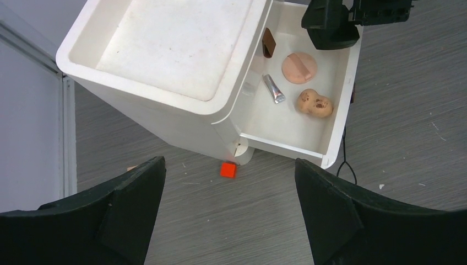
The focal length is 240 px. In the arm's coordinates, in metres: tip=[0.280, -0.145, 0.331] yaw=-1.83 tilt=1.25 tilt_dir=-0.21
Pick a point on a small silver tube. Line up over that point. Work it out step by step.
Small silver tube: pixel (279, 97)
Going straight down, the gripper lands at: (256, 205)
Gap right in the image ≈ 0.050 m
Gap up in the image ≈ 0.165 m
Image right, in the arm's axes = (cos(yaw), sin(yaw)) = (cos(-1.83), sin(-1.83)) = (-0.256, -0.967)
Image up, in the arm's axes = (-sin(yaw), cos(yaw)) = (0.967, -0.256)
Move = gap right × image right + gap up × image up = 0.050 × (-0.256, -0.967) + 0.165 × (0.967, -0.256) = (0.147, -0.091) m
New position = tip + move = (0.280, -0.145) + (0.147, -0.091) = (0.427, -0.236) m
Distance to move = √(0.147² + (-0.091)²) = 0.173 m
Lined up to begin with (within 0.02 m)? 0.173 ≥ 0.02, so no
